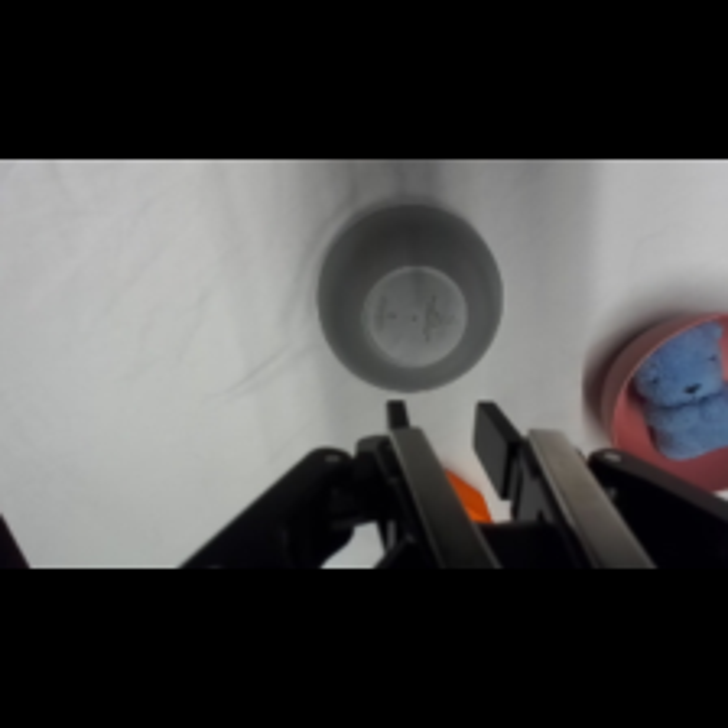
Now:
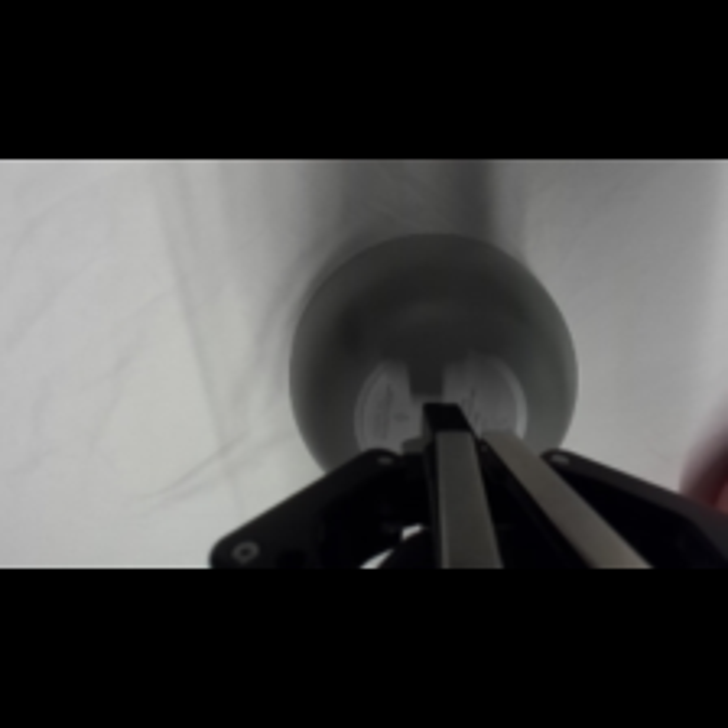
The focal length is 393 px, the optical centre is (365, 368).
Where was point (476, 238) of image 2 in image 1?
[437, 208]
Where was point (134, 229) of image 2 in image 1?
[216, 205]
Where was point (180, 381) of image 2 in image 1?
[243, 309]
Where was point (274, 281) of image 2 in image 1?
[307, 238]
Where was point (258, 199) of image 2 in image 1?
[297, 185]
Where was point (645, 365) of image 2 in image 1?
[551, 291]
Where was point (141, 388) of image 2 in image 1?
[217, 315]
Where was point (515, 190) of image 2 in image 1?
[461, 175]
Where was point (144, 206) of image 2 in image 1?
[223, 190]
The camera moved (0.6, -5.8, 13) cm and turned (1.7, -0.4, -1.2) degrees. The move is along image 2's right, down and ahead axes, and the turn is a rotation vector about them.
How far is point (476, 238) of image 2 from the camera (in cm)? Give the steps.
Same point in image 1: (437, 208)
Lens distortion: small
Without the rotation = (437, 208) rotated by (-1.7, 0.4, 1.2) degrees = (442, 223)
Disparity in x = 442 − 476 = -34 px
Pixels from centre = 442 − 365 = 77 px
Depth = (focal length × move right − pixels from centre × move ahead) / disparity = (393 × 0.6 − 77 × 13) / (-34) = (235.8 − 1001) / (-34) = -765.2 / (-34) = 22.5 cm
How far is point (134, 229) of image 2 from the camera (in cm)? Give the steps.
Same point in image 1: (216, 205)
Lens distortion: small
Without the rotation = (216, 205) rotated by (-1.7, 0.4, 1.2) degrees = (224, 216)
Disparity in x = 224 − 134 = 90 px
Pixels from centre = 224 − 365 = -141 px
Depth = (focal length × move right − pixels from centre × move ahead) / disparity = (393 × 0.6 − (-141) × 13) / 90 = (235.8 − (-1833)) / 90 = 2068.8 / 90 = 23.0 cm
